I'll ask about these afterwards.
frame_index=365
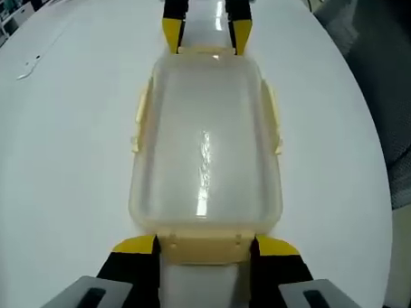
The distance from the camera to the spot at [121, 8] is 29.1 centimetres.
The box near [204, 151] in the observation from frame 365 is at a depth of 14.9 centimetres.
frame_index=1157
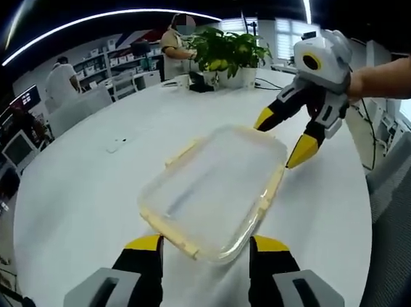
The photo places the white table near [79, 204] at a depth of 20.7 centimetres.
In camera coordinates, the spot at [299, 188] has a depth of 20.6 centimetres.
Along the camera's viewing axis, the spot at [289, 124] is 37.6 centimetres out.
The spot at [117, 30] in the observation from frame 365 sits 24.7 centimetres from the camera.
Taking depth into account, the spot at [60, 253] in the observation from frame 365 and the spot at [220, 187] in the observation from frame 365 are 16.1 centimetres apart.
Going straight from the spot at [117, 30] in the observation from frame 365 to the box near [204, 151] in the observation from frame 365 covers 27.0 centimetres.
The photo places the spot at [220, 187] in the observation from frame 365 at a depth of 13.8 centimetres.
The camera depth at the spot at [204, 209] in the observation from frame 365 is 13.2 centimetres.
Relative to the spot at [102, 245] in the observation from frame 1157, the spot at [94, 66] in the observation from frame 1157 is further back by 339.2 centimetres.
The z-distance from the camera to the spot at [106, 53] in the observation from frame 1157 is 366.2 centimetres.
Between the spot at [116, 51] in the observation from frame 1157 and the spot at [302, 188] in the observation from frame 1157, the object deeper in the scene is the spot at [116, 51] in the observation from frame 1157.
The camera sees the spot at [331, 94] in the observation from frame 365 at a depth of 19.4 centimetres.
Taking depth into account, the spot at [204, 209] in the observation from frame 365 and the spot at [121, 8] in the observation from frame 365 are 42.2 centimetres apart.
